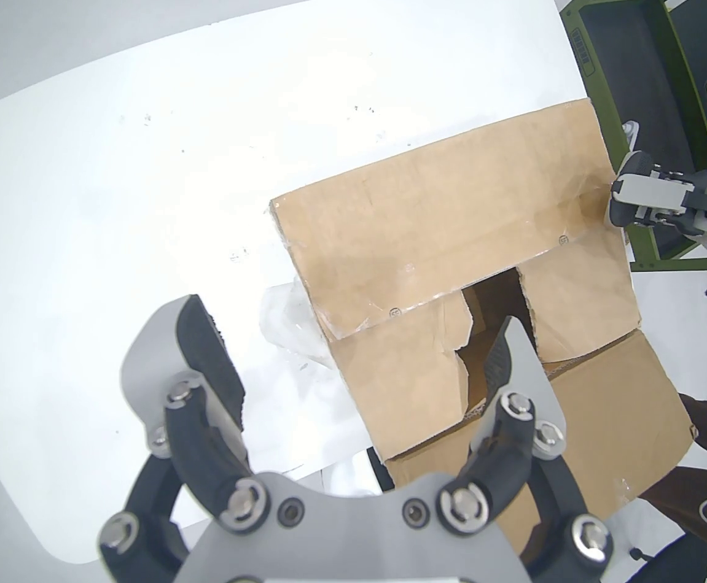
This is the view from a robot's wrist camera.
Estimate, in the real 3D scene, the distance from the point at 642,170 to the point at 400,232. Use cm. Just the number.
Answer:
19.9
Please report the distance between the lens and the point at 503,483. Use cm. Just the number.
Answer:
6.0
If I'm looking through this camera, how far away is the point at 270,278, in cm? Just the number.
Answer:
37.8
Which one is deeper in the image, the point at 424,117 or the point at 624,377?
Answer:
point at 424,117
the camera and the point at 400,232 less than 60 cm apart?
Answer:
yes
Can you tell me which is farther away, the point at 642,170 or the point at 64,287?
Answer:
point at 64,287
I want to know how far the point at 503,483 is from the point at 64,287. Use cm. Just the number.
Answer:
47.1
